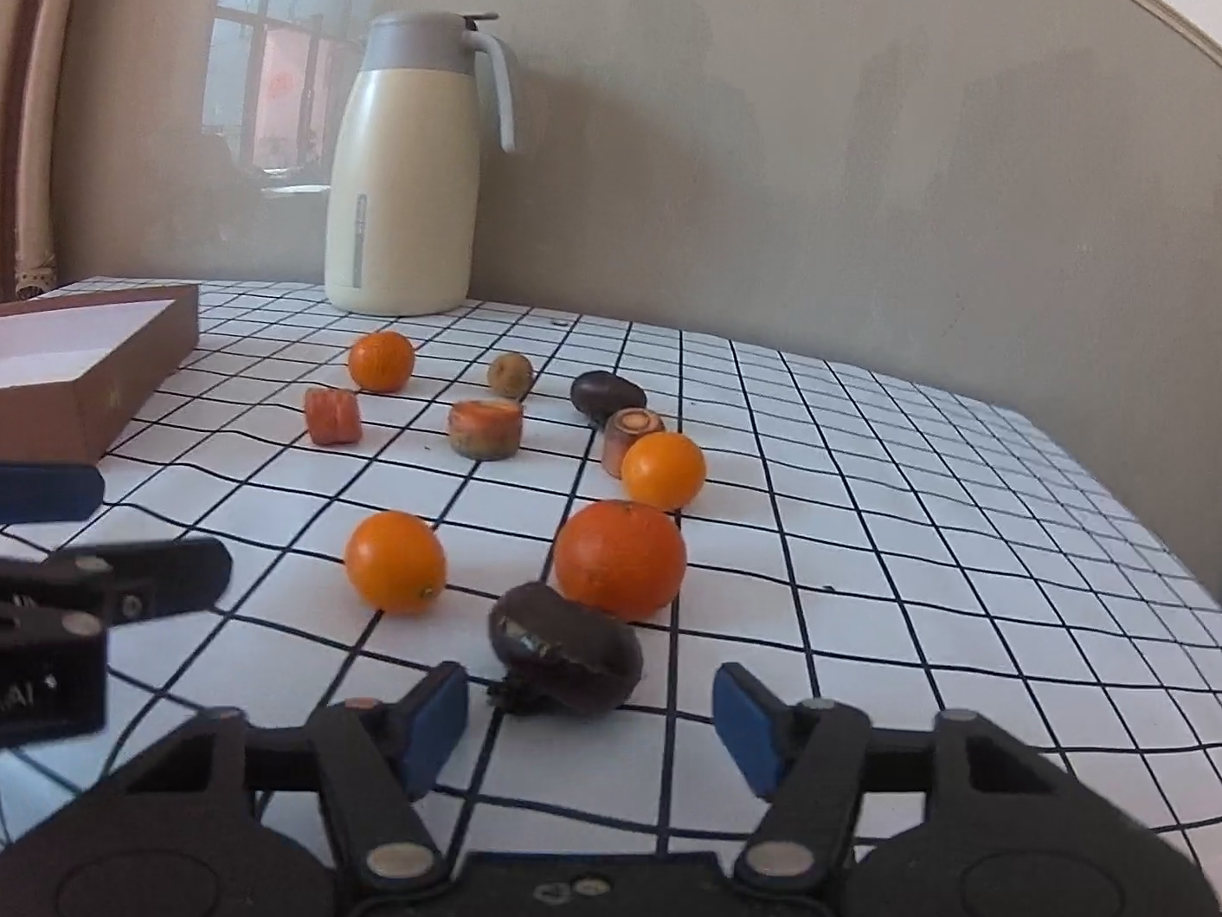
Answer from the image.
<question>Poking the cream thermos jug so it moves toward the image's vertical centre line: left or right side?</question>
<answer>left</answer>
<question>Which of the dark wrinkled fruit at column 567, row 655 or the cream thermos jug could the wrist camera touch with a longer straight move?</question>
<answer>the cream thermos jug</answer>
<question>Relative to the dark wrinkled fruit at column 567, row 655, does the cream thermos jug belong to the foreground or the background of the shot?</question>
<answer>the background</answer>
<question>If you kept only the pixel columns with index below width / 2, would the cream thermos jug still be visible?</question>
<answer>yes</answer>
